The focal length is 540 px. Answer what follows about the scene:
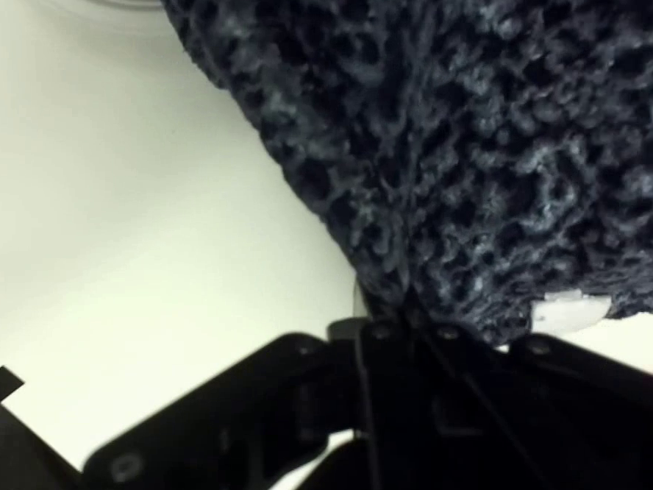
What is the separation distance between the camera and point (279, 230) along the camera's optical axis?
30.4 centimetres

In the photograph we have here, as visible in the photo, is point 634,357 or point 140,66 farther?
point 634,357

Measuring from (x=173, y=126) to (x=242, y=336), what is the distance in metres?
0.131

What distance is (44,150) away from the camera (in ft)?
0.907

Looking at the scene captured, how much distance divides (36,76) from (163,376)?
18.7 cm

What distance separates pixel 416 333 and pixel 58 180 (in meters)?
0.233

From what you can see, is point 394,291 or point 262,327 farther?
point 262,327

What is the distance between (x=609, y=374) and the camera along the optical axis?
0.376ft

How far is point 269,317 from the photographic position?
0.323m

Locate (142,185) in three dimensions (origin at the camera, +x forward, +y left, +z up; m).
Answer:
(0.288, 0.101, 0.033)

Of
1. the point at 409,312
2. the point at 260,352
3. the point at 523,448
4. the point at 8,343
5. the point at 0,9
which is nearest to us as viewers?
the point at 523,448

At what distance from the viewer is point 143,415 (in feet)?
1.115

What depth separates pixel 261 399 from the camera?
0.333 ft

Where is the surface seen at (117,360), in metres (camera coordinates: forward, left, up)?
(0.324, 0.129, -0.072)

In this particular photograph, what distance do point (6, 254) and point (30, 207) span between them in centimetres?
3.4

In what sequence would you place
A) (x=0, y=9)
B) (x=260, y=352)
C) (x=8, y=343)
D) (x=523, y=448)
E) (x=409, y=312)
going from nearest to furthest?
(x=523, y=448) < (x=260, y=352) < (x=409, y=312) < (x=0, y=9) < (x=8, y=343)

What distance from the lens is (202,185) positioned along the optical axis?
29.1 centimetres

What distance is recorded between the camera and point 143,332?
0.319 meters

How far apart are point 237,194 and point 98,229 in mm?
82

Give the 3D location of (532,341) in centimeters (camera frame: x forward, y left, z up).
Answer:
(12.5, -4.6, -2.2)

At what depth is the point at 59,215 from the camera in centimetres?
28.9

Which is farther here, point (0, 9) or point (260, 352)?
point (0, 9)

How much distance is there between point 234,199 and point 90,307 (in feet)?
0.360
